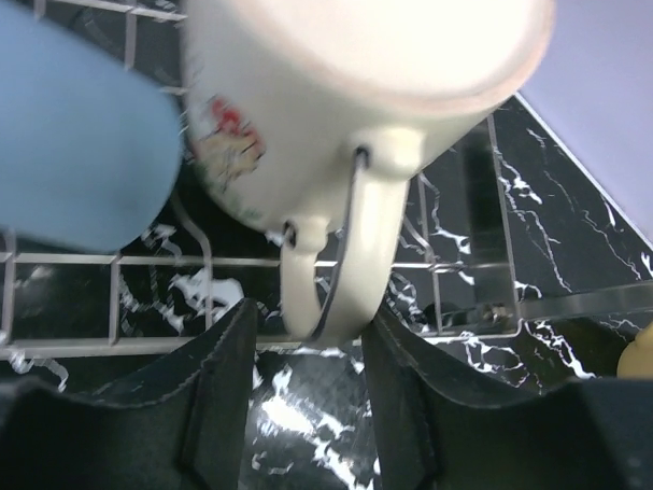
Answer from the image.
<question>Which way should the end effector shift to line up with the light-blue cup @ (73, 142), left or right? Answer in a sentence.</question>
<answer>Relative to the end effector, the light-blue cup @ (73, 142) falls on the left.</answer>
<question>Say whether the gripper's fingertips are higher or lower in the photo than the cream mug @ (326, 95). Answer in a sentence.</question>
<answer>In the photo, the gripper's fingertips appear lower than the cream mug @ (326, 95).</answer>
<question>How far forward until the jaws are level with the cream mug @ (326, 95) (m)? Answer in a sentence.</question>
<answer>The approach-axis offset between the TCP and the cream mug @ (326, 95) is 0.008 metres.</answer>
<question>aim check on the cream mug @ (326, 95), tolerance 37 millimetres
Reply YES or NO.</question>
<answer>NO.</answer>
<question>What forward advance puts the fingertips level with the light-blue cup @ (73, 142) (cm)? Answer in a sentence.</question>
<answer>For the fingertips to be even with the light-blue cup @ (73, 142), the arm must advance 3.9 centimetres.</answer>
